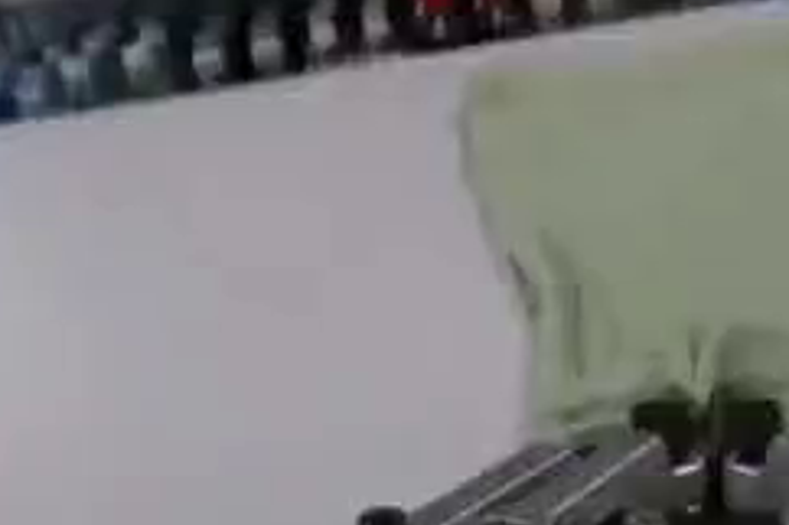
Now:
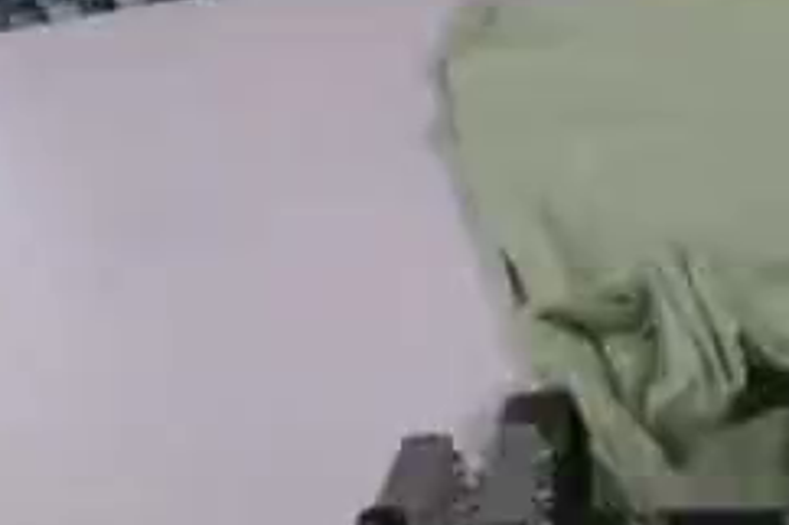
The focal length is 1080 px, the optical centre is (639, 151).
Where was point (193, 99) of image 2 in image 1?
[261, 172]
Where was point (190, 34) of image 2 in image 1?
[248, 116]
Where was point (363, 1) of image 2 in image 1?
[388, 92]
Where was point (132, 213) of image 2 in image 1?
[229, 263]
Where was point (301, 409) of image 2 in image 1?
[381, 403]
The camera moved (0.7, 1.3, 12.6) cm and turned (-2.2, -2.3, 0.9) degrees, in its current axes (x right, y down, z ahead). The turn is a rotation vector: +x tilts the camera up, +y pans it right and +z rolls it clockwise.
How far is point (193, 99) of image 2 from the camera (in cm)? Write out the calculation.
In image 1: (261, 172)
Lens distortion: small
Corrected for the turn = (261, 172) rotated by (2.2, 2.3, -0.9) degrees = (309, 136)
Disparity in x = 309 - 193 = 116 px
Pixels from centre = 309 - 639 = -330 px
Depth = (focal length × move right - pixels from centre × move ahead) / disparity = (1080 × 0.7 - (-330) × 12.6) / 116 = (756 - (-4158)) / 116 = 4914 / 116 = 42.4 cm
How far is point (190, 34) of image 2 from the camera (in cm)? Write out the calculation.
In image 1: (248, 116)
Lens distortion: small
Corrected for the turn = (248, 116) rotated by (2.2, 2.3, -0.9) degrees = (295, 81)
Disparity in x = 295 - 190 = 105 px
Pixels from centre = 295 - 639 = -344 px
Depth = (focal length × move right - pixels from centre × move ahead) / disparity = (1080 × 0.7 - (-344) × 12.6) / 105 = (756 - (-4334.4)) / 105 = 5090.4 / 105 = 48.5 cm
